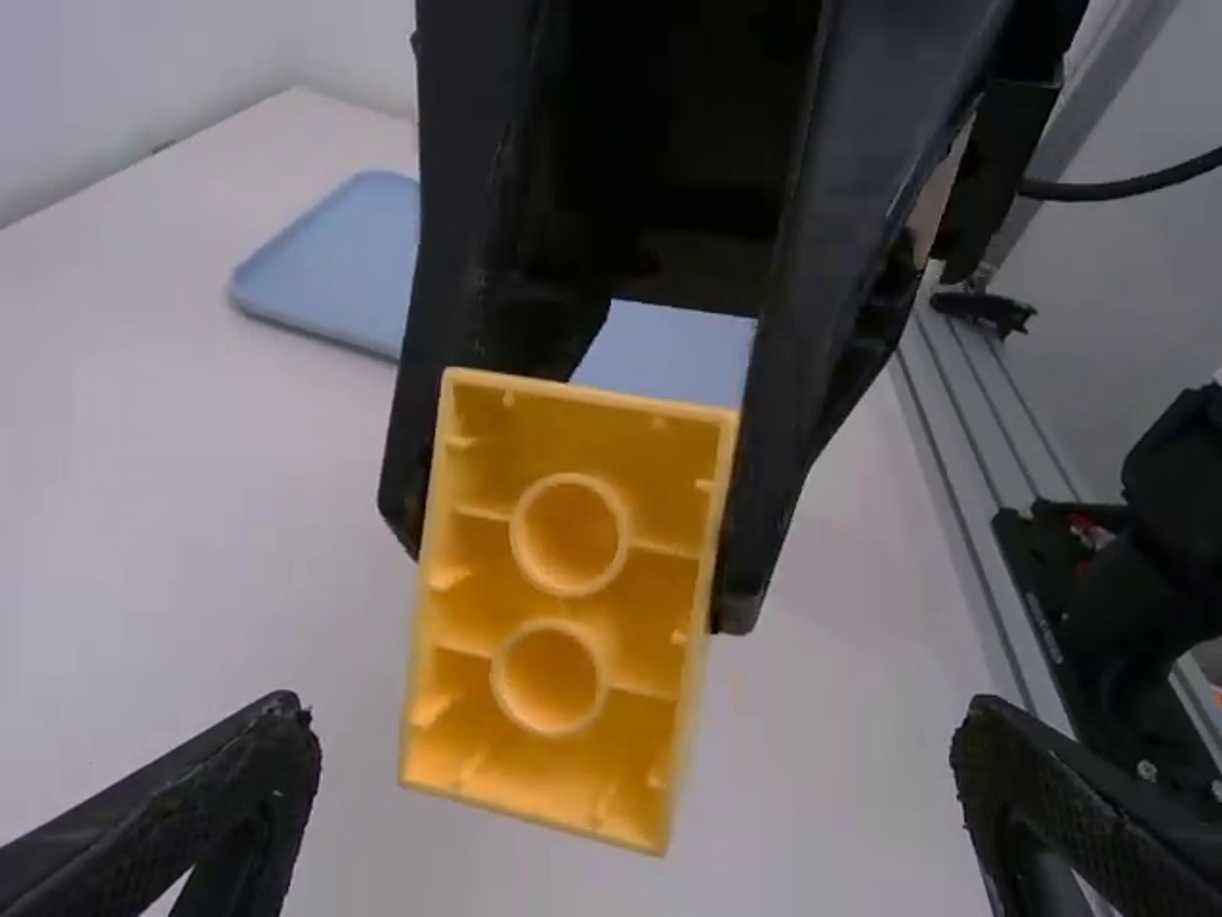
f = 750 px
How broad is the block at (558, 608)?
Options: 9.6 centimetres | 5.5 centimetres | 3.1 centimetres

3.1 centimetres

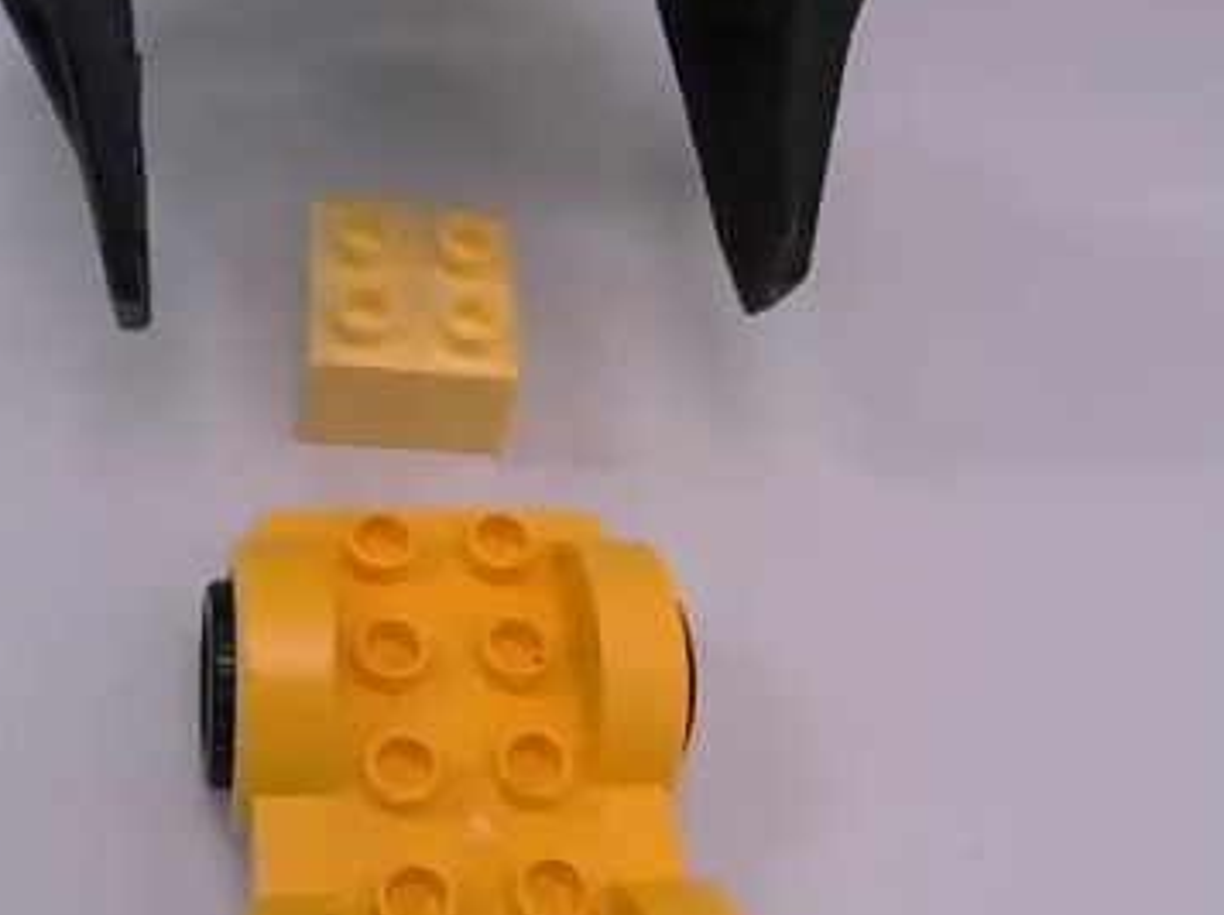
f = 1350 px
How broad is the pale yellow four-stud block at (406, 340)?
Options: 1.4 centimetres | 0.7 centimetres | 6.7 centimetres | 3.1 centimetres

3.1 centimetres

